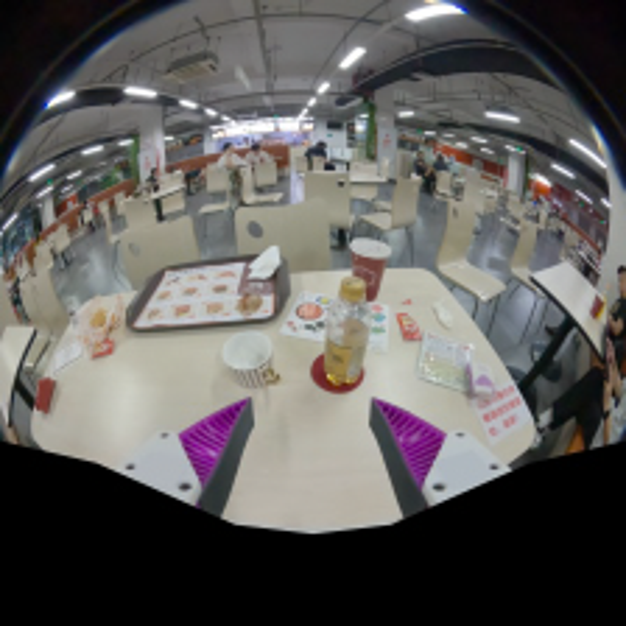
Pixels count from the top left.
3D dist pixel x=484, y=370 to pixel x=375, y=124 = 676.7cm.
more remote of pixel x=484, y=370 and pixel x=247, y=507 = Pixel x=484, y=370.
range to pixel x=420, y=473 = 7.1cm.
